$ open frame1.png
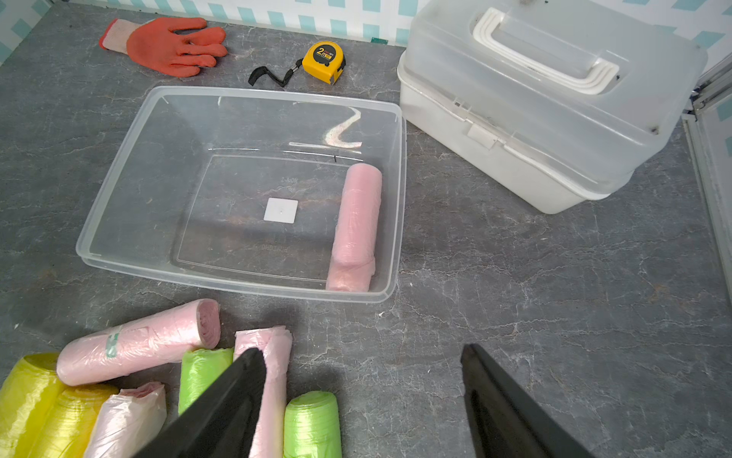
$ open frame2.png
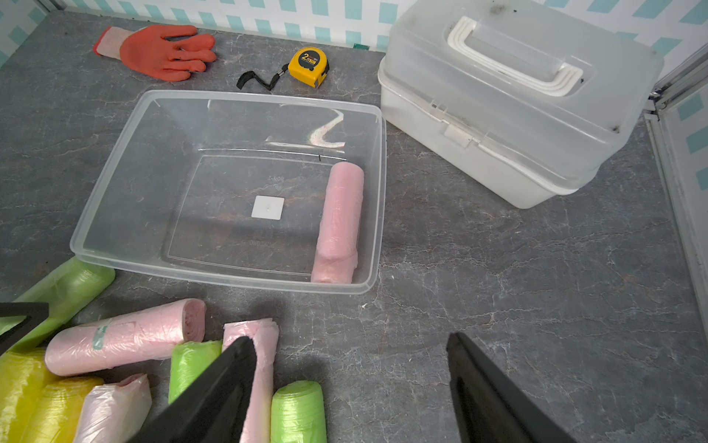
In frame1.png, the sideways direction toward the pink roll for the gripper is left.
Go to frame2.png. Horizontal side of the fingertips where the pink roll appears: left
